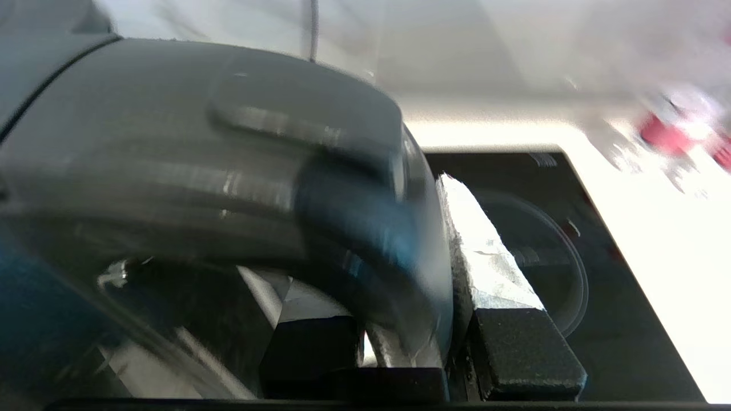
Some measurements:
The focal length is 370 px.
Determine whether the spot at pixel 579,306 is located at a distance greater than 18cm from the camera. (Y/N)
Y
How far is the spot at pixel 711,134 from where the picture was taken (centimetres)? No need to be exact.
47cm
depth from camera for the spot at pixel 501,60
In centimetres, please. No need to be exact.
51cm
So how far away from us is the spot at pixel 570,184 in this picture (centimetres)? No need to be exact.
53cm
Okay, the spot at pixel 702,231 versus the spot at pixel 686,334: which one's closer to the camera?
The spot at pixel 686,334
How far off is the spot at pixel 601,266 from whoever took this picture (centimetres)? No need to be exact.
45cm
